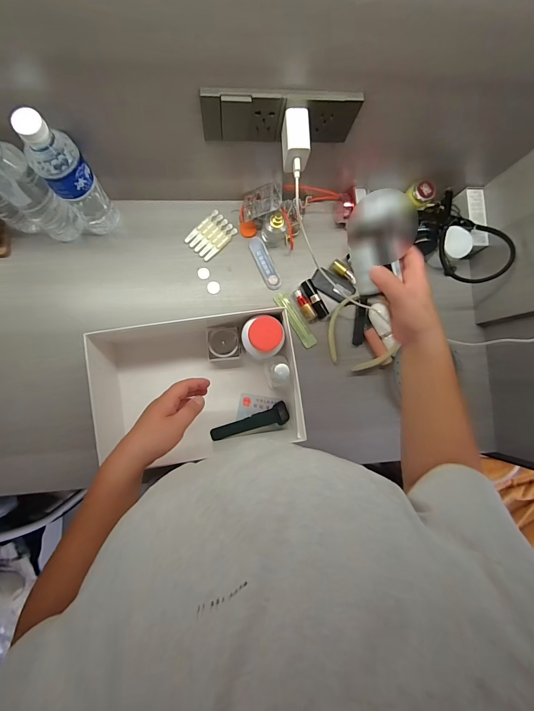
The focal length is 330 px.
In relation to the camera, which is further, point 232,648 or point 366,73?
point 366,73

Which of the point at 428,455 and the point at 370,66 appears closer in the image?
the point at 428,455

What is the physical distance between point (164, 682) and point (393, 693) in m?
0.128

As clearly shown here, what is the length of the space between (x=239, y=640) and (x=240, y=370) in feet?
1.391

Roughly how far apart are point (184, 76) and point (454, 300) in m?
0.617

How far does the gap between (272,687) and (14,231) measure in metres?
0.705

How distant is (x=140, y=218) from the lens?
1.968ft

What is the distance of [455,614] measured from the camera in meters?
0.206

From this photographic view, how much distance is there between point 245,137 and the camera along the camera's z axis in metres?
0.451

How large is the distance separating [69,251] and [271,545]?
586mm

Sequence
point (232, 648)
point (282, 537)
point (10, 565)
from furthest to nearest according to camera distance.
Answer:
point (10, 565), point (282, 537), point (232, 648)

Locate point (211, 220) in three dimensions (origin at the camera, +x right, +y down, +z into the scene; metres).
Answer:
(-0.102, -0.247, 0.611)

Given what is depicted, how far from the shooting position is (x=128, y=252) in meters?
0.604

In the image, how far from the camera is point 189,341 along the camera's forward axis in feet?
2.132

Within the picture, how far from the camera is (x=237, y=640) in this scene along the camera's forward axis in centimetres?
20.6

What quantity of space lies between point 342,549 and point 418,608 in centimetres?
5.6

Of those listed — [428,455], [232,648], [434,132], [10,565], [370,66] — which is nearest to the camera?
[232,648]

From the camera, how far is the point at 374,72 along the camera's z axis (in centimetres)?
52.3

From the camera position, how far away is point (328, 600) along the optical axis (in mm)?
217

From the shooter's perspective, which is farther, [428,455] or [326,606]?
[428,455]

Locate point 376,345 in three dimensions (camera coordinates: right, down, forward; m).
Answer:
(0.204, -0.019, 0.620)

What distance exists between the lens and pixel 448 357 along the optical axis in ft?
1.319

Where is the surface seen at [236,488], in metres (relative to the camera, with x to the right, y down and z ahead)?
(-0.028, 0.122, 0.306)
